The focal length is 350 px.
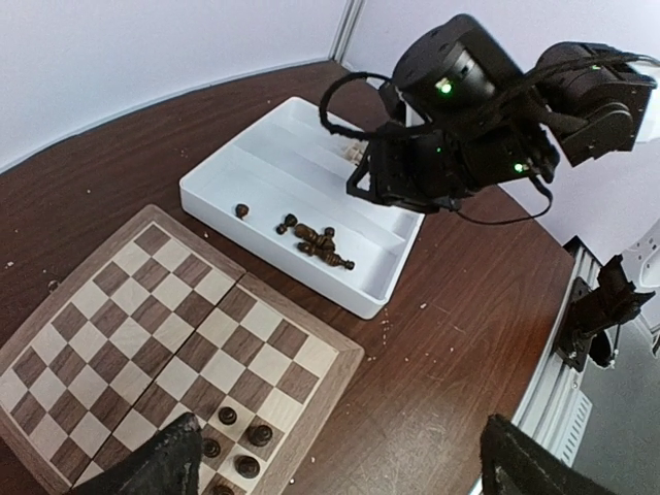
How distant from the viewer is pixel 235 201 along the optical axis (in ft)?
1.370

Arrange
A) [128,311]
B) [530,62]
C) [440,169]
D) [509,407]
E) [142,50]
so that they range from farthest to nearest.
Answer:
[530,62] > [142,50] > [509,407] > [128,311] > [440,169]

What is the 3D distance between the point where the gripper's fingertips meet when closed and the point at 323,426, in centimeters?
23.7

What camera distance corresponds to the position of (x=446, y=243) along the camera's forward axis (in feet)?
1.609

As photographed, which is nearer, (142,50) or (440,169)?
(440,169)

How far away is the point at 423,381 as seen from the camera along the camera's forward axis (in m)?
0.360

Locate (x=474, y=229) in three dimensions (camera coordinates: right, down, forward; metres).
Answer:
(0.219, -0.046, 0.532)

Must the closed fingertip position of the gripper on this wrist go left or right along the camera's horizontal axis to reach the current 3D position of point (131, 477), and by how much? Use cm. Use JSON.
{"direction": "left", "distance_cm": 4.6}

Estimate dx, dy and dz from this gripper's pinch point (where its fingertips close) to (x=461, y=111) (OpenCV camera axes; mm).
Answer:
(73, -141, 96)

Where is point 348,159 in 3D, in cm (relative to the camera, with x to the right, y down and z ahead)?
(1.3, -15.2, 52.3)

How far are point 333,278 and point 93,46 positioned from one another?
0.479 m

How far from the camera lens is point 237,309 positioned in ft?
1.046

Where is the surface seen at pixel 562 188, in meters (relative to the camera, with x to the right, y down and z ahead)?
(0.457, -0.142, 0.603)

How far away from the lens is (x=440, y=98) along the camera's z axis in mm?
182

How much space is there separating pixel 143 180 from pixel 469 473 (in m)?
0.525

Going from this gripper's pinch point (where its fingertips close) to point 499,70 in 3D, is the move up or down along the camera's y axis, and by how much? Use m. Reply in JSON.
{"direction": "up", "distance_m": 0.163}

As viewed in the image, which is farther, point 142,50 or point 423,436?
point 142,50

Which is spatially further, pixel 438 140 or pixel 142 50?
pixel 142 50

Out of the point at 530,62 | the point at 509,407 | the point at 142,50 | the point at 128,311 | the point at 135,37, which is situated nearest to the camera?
the point at 128,311

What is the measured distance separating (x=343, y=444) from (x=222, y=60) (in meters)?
0.650

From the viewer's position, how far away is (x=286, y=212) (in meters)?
0.430

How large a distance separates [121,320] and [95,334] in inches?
1.16

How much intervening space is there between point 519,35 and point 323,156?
0.452 meters

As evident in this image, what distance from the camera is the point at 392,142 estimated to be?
283mm

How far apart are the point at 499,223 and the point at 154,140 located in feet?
1.888

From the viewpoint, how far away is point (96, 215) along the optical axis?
35.0cm

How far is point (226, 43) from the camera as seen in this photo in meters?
0.537
